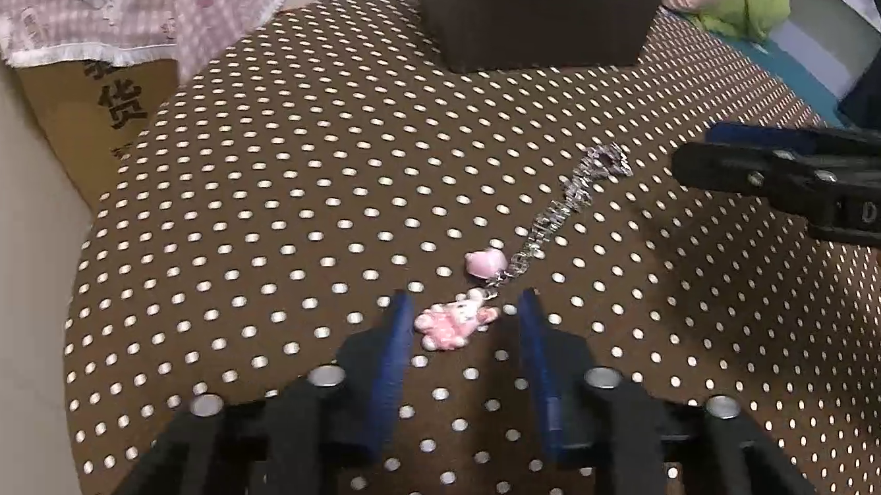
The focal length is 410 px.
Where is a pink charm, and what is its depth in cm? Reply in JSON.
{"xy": [446, 326], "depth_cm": 12.5}
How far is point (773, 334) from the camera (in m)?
0.139
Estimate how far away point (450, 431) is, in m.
0.107
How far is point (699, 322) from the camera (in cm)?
14.0
